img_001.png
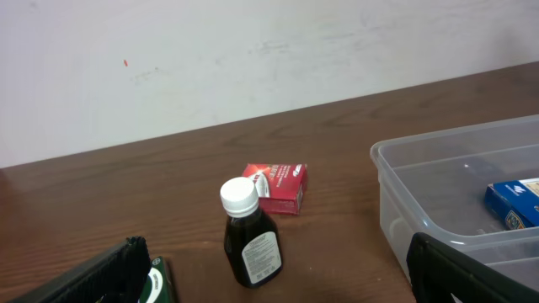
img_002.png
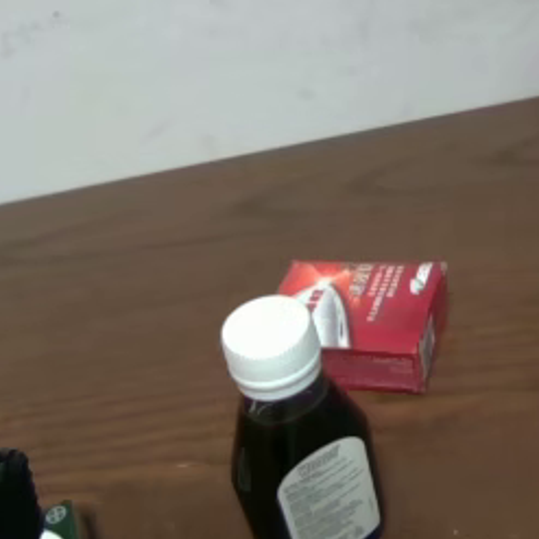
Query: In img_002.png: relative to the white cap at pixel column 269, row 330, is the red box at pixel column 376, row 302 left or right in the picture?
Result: Right
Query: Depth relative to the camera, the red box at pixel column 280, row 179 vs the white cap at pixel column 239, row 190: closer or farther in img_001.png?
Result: Farther
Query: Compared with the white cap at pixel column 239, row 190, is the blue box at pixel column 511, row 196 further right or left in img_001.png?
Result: Right
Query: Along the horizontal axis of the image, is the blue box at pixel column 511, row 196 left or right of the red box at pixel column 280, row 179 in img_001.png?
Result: Right
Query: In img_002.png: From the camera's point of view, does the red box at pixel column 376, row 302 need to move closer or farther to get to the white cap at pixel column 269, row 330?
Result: Closer
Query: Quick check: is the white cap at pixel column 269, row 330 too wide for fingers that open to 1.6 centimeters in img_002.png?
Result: Yes
